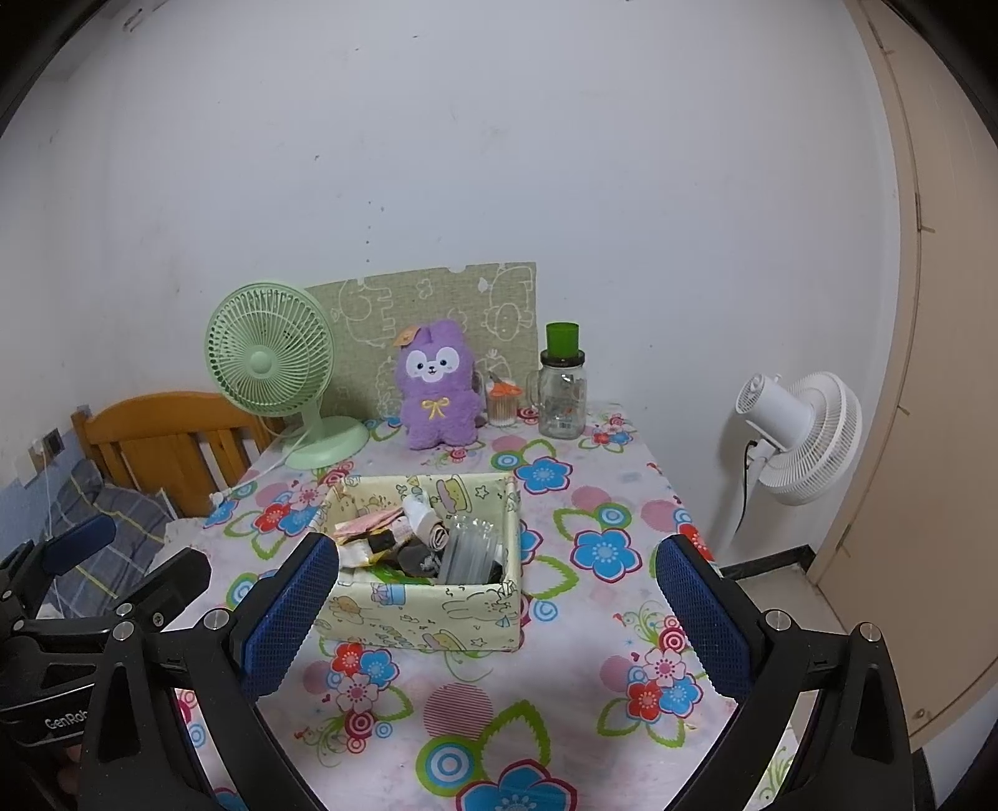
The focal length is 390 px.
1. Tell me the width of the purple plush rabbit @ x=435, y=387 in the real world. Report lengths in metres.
about 0.12 m
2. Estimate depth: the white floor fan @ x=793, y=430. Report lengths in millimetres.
about 576 mm
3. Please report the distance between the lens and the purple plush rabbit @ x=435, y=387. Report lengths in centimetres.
about 62 cm
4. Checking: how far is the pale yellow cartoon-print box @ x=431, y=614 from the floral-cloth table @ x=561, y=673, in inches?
about 5 in
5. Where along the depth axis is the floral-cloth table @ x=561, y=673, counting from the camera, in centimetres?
about 28 cm
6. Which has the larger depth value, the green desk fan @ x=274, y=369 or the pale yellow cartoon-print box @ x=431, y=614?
the green desk fan
